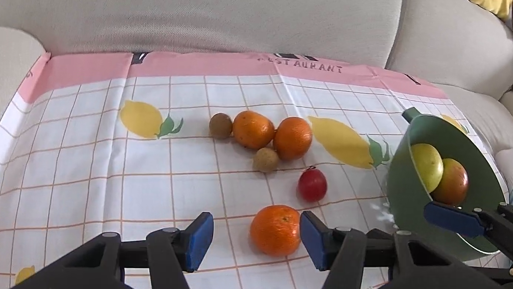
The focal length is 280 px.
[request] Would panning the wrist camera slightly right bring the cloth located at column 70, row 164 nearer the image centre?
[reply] no
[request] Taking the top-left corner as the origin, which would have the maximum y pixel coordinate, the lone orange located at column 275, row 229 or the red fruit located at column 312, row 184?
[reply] the lone orange
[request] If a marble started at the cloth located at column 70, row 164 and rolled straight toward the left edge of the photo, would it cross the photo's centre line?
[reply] no
